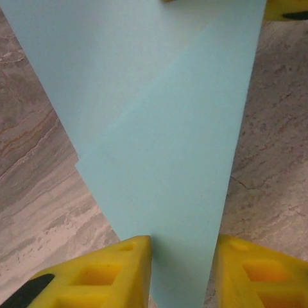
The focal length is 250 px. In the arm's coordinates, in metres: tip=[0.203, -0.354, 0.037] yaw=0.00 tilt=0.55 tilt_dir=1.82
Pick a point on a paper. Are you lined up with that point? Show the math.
Paper: pixel (161, 128)
Going straight down, the gripper lands at: (180, 249)
Gap right in the picture ~ -0.005 m
Gap up in the picture ~ 0.043 m
Picture right, in the arm's axes = (cos(yaw), sin(yaw)) = (cos(0.00), sin(0.00)) = (1.000, 0.000)
Picture up, in the arm's axes = (-sin(yaw), cos(yaw)) = (0.000, 1.000)
Move = gap right * picture right + gap up * picture up = -0.005 * (1.000, 0.000) + 0.043 * (0.000, 1.000) = (-0.005, 0.043) m
New position = tip + move = (0.203, -0.354) + (-0.005, 0.043) = (0.198, -0.311) m
Distance to move = sqrt((-0.005)**2 + 0.043**2) = 0.043 m
Lined up (within 0.02 m)? 0.043 >= 0.02, so no
